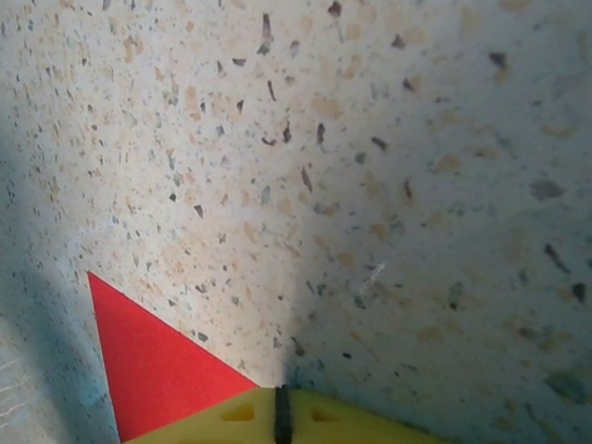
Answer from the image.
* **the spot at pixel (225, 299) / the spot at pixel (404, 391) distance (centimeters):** 4.0
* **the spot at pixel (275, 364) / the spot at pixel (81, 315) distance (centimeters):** 9.5
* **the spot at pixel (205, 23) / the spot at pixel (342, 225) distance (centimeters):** 3.9
